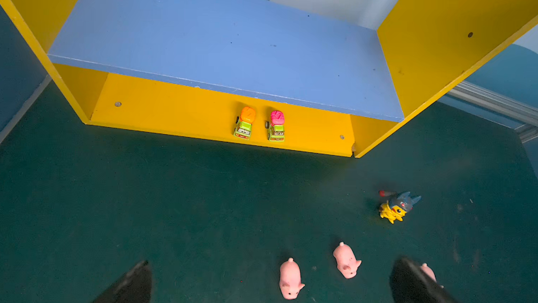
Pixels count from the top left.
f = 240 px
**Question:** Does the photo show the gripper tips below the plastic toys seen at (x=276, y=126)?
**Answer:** Yes.

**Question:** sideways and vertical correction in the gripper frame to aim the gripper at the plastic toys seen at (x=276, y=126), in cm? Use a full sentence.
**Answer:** In the end effector's frame, pointing the fingers straight at the plastic toys seen at (x=276, y=126) calls for a shift of 0.8 cm to the right and 10.5 cm down.

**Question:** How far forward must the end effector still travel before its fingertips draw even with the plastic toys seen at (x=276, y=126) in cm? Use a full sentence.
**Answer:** The gripper's remaining advance to be level with the plastic toys seen at (x=276, y=126) is 32.0 cm.

